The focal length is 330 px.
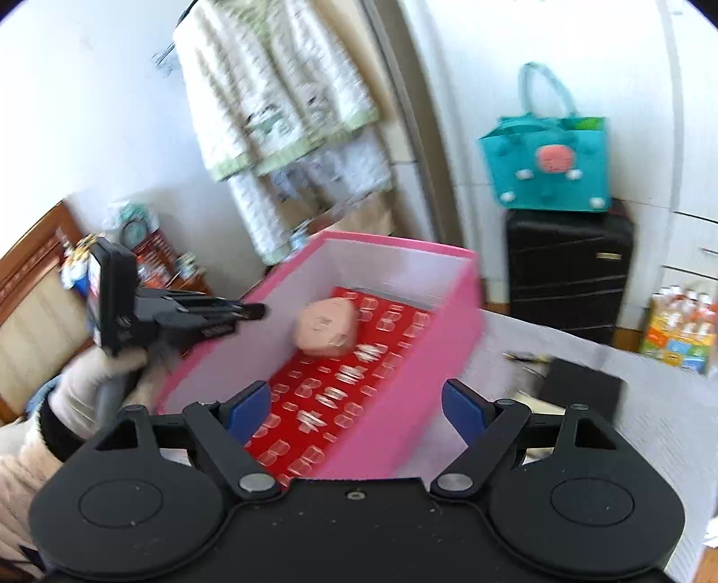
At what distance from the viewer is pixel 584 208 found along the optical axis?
0.615m

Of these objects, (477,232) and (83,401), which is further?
(477,232)

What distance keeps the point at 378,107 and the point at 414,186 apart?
0.344m

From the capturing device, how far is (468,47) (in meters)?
0.628

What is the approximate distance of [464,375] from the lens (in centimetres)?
32.4

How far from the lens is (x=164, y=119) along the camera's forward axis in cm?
111.2

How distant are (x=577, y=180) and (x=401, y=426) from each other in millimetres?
678

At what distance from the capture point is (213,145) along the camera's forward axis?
0.789 meters

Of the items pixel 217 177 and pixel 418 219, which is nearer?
pixel 217 177

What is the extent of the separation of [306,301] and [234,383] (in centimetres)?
13.8

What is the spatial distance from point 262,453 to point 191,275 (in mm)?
973

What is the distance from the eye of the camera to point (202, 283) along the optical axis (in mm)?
1138

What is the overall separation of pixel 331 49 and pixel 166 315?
3.269ft

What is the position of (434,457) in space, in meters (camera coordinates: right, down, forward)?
(0.070, 0.129, 0.272)

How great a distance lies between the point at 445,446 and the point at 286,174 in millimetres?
1483

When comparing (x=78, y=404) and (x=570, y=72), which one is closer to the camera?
(x=78, y=404)

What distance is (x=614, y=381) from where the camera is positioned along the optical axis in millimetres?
237

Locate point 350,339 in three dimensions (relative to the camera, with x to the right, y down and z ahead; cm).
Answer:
(-0.6, 3.0, 37.6)

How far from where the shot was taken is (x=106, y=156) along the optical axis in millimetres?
997

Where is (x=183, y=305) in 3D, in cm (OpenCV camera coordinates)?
(-17.5, -0.7, 31.0)

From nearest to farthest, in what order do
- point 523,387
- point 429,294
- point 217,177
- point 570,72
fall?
point 523,387 < point 429,294 < point 570,72 < point 217,177

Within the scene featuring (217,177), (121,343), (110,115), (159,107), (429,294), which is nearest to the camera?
(121,343)

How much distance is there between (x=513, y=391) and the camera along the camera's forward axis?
0.951 ft
